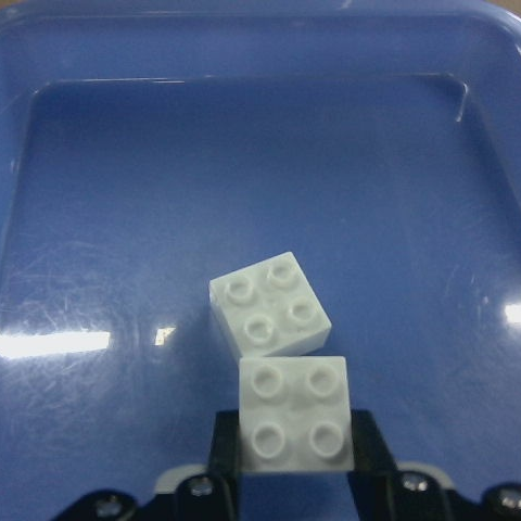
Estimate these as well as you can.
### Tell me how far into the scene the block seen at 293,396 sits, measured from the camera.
approximately 5.7 in

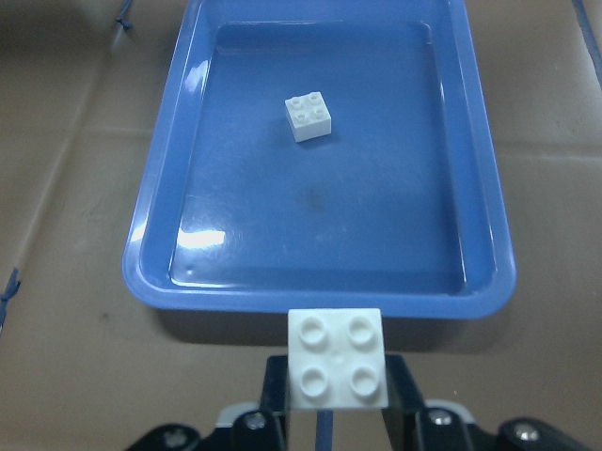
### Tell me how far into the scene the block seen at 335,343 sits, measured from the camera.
approximately 5.7 in

